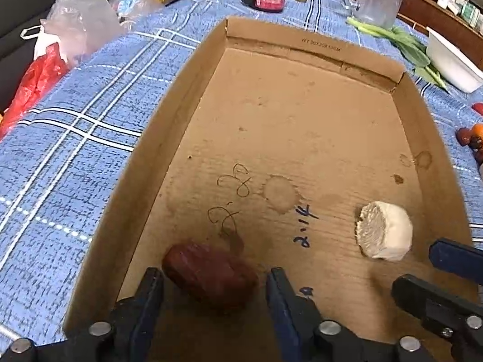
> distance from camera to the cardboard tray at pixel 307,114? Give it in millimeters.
Roughly 214mm
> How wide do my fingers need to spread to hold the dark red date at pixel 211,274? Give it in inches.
Roughly 1.0in
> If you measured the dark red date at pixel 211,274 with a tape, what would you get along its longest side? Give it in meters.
Roughly 0.043m
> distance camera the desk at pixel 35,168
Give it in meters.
Roughly 0.163m
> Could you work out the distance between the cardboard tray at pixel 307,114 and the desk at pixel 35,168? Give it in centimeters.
Roughly 21.3cm
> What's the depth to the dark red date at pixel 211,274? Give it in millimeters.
Roughly 112mm
